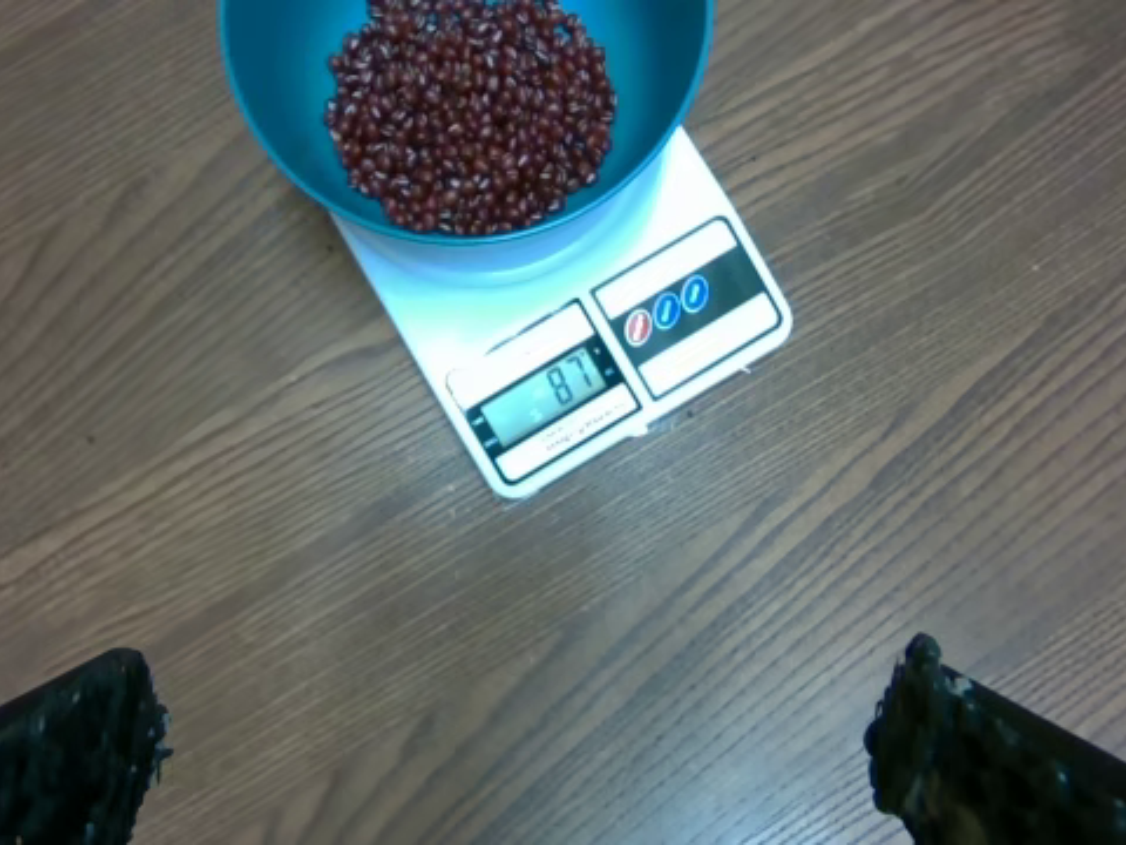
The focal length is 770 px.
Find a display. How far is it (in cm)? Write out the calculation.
Pixel: (568, 383)
Opposite edges: (493, 426), (596, 366)
Apparent span = √((596 - 493)² + (426 - 366)²) = 119 px
Physical span ≈ 5.2 cm
Depth = focal length × physical span / apparent span = 770 × 5.2 / 119 = 33.6 cm
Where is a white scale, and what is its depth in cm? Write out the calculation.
Pixel: (573, 327)
Opposite edges: (421, 367), (724, 192)
Apparent span = √((724 - 421)² + (367 - 192)²) = 350 px
Physical span ≈ 15.3 cm
Depth = focal length × physical span / apparent span = 770 × 15.3 / 350 = 33.7 cm
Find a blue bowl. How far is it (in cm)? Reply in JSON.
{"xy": [282, 36], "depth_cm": 28.8}
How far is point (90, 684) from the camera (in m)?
0.082
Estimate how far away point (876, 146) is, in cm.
35.6
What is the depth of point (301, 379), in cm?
35.0
